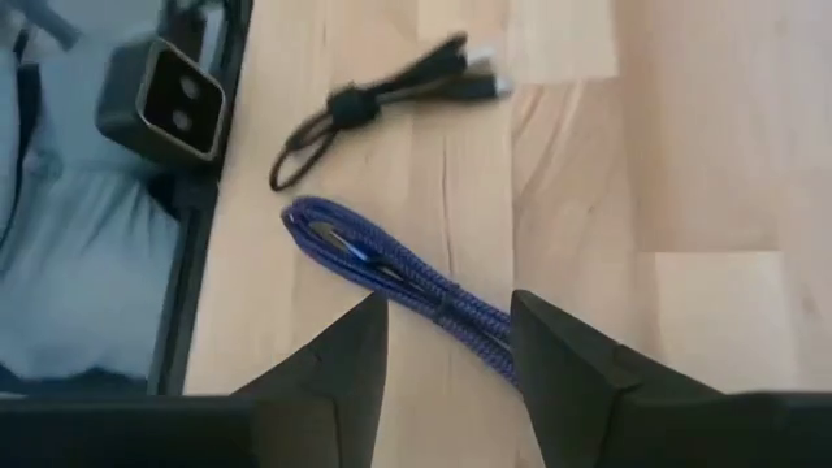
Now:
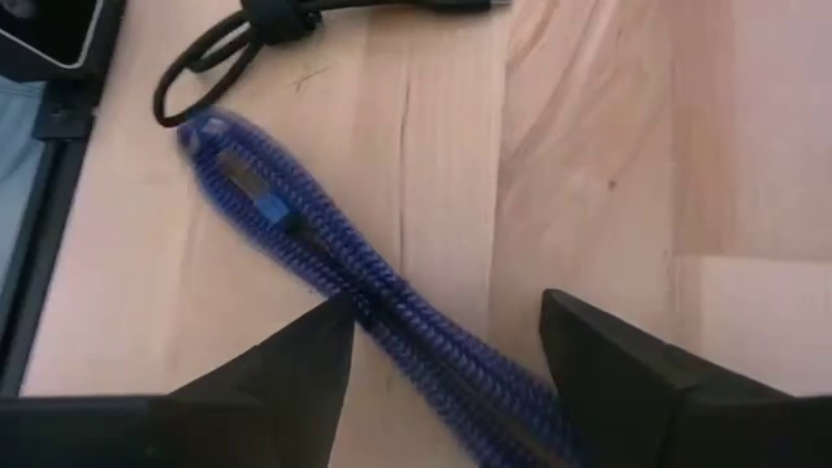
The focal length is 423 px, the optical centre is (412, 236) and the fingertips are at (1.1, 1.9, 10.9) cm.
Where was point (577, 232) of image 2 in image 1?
[570, 242]
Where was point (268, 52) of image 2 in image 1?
[343, 134]
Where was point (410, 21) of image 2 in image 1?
[442, 107]
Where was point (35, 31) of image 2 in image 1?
[190, 135]
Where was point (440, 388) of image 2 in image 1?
[490, 351]
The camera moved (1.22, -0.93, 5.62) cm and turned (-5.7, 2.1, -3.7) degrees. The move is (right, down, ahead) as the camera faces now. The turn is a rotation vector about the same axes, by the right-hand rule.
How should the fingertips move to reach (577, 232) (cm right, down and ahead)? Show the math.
In image 1: (570, 242)
Lens distortion: small, but the point shifts too little to triangulate reliably
Estimated depth ≈ 11.3 cm
Right of the camera = (x − centre x) × depth / focal length = (577 − 412) × 11.3 / 423 = 4.4 cm
Down from the camera = (y − centre y) × depth / focal length = (232 − 236) × 11.3 / 423 = -0.1 cm
From the fingertips = (right, down, depth) − fingertips = (4.4, -0.1, 11.3) − (1.1, 1.9, 10.9) = (3.3, -2.0, 0.4) cm
Between the fingers? maybe
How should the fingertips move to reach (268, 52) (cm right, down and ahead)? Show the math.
In image 1: (343, 134)
Lens distortion: small
Corrected for the turn = (343, 134) rotated by (5.7, -2.1, 3.7) degrees = (333, 82)
Shift in x = 333 − 268 = 65 px
Pixels from centre = 333 − 412 = -79 px
Depth = (focal length × move right − pixels from centre × move ahead) / shift = (423 × 1.22 − (-79) × 5.62) / 65 = (516.06 − (-443.98)) / 65 = 960.04 / 65 = 14.8 cm
Right of the camera = (x − centre x) × depth / focal length = (268 − 412) × 14.8 / 423 = -5.0 cm
Down from the camera = (y − centre y) × depth / focal length = (52 − 236) × 14.8 / 423 = -6.4 cm
From the fingertips = (right, down, depth) − fingertips = (-5.0, -6.4, 14.8) − (1.1, 1.9, 10.9) = (-6.1, -8.3, 3.9) cm
Between the fingers? no
